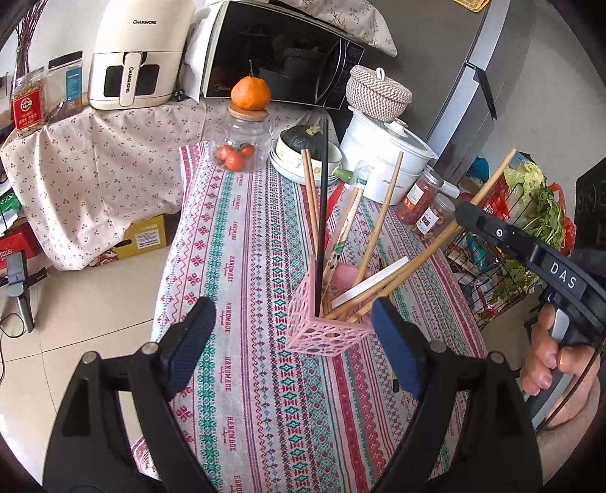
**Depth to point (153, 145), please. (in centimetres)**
approximately 46.5 cm

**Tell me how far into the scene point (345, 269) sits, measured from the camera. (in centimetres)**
approximately 24.8 cm

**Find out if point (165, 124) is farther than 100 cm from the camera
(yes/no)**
no

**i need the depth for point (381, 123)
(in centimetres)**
approximately 49.4 cm

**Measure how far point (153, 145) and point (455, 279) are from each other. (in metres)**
approximately 0.807 m

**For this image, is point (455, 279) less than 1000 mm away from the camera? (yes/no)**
yes

